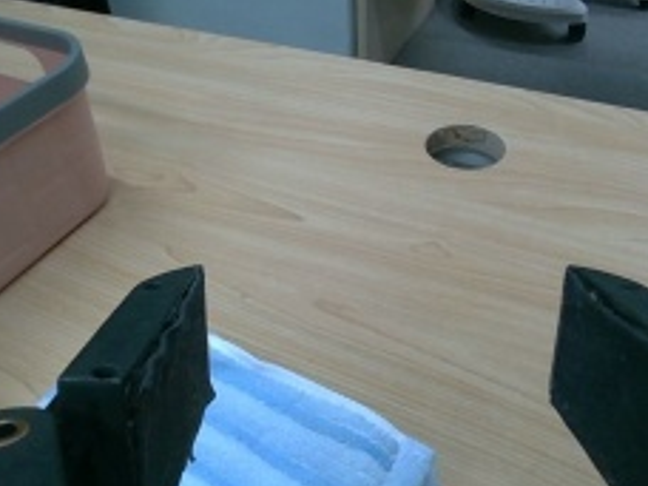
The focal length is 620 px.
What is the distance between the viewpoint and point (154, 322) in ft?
0.270

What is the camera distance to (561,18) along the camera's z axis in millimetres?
1690

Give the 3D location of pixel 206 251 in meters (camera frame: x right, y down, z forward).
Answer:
(-0.062, 0.005, 0.325)

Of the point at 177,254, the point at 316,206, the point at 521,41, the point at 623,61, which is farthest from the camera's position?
the point at 521,41

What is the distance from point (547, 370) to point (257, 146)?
22.5 centimetres

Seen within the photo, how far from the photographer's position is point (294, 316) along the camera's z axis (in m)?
0.288

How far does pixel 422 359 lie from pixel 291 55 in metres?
0.305

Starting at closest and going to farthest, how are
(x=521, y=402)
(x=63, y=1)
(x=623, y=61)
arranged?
1. (x=521, y=402)
2. (x=63, y=1)
3. (x=623, y=61)

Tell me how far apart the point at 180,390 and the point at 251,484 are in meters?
0.145

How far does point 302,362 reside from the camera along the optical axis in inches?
10.57

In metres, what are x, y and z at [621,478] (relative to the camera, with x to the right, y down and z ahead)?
(0.040, 0.032, 0.080)

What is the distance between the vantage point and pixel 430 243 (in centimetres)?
32.2

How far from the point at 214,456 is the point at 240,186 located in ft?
0.601

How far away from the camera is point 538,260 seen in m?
0.309

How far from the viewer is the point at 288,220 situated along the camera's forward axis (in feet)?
1.116

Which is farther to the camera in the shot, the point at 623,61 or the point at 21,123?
the point at 623,61

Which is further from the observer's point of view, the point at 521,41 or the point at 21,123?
the point at 521,41

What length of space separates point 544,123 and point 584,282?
0.336m

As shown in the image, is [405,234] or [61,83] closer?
[61,83]

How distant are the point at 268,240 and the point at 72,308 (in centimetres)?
10.3

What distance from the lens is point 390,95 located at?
1.433 feet

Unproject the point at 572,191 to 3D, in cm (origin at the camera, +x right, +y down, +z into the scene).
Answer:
(14.0, -2.9, 34.7)

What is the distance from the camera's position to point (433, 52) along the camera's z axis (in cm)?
171.8
